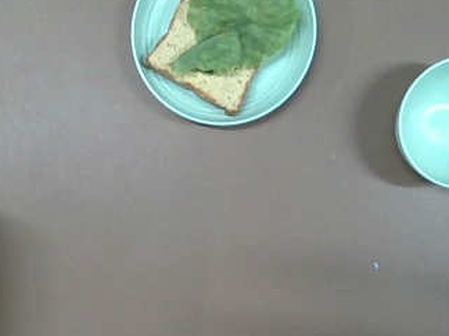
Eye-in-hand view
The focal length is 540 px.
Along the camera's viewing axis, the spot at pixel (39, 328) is 23.7 inches out.
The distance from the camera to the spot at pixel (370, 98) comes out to 24.8 inches.
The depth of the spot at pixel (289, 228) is 24.5 inches.
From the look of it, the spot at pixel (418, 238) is 24.7 inches from the camera.
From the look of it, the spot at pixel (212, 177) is 24.4 inches from the camera.
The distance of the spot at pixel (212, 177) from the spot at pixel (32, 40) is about 10.2 inches.
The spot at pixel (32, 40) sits 24.1 inches from the camera.
